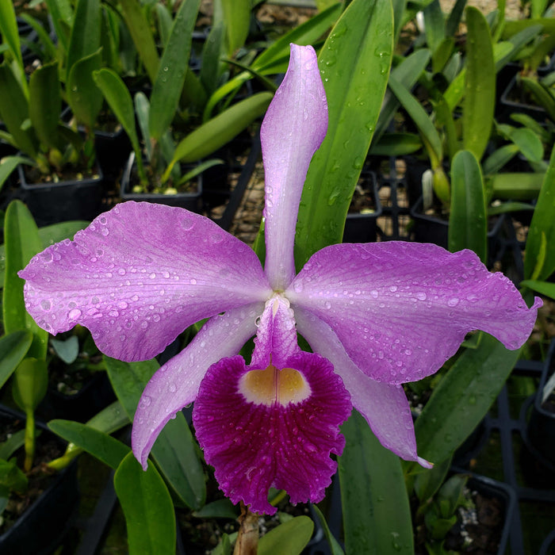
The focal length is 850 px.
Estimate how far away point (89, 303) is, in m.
0.47
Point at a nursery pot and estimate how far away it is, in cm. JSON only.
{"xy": [63, 198], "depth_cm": 86.9}
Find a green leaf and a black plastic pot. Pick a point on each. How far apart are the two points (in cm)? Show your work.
Green leaf: at (478, 84), depth: about 76.8 cm
Black plastic pot: at (442, 229), depth: about 83.0 cm
Difference in the image plane: about 13.0 cm
Depth difference = 83.0 - 76.8 = 6.2 cm
Distance = sqrt(difference in the image plane^2 + depth difference^2) = sqrt(13.0^2 + 6.2^2) = 14.4 cm
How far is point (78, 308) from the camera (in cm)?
47.2
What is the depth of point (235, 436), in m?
0.47
